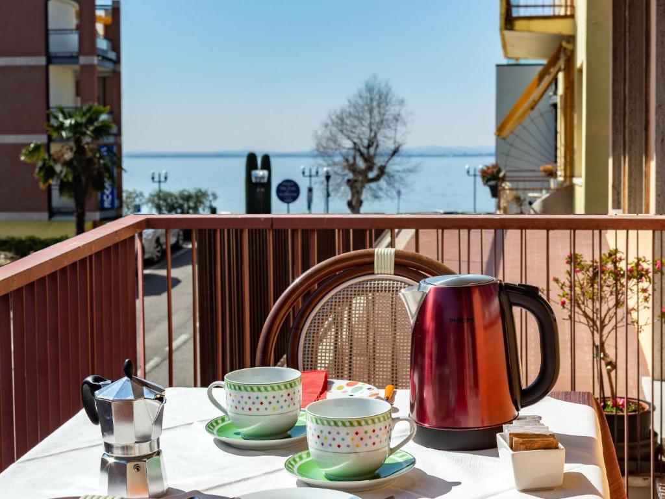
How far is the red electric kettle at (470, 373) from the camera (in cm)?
148.5
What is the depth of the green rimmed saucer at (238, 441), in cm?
151.9
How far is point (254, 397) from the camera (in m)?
1.51
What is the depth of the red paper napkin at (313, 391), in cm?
179.1
